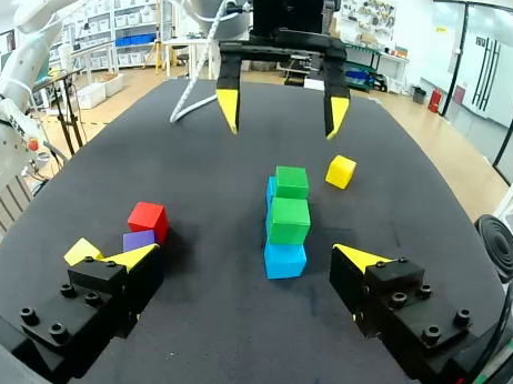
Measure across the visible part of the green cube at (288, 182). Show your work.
Physical span ≈ 3.1 cm
Opposite edges: (275, 182), (308, 182)
Apparent span = 308 - 275 = 33 px
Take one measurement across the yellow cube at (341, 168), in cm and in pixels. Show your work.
Physical span ≈ 4.0 cm
Opposite edges: (334, 184), (347, 158)
Apparent span = √((347 - 334)² + (184 - 158)²) = 29 px
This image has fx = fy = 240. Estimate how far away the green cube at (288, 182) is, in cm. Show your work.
Depth = focal length · physical span / apparent span = 240 · 3.1 / 33 = 22.5 cm
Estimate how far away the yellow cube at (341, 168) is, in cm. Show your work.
Depth = focal length · physical span / apparent span = 240 · 4.0 / 29 = 33.1 cm
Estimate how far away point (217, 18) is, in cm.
30.5
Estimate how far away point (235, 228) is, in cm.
24.3
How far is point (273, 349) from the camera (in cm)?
14.1
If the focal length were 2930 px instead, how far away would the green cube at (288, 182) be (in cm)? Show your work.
Depth = focal length · physical span / apparent span = 2930 · 3.1 / 33 = 275.2 cm
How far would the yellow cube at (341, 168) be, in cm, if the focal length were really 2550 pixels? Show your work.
Depth = focal length · physical span / apparent span = 2550 · 4.0 / 29 = 351.7 cm
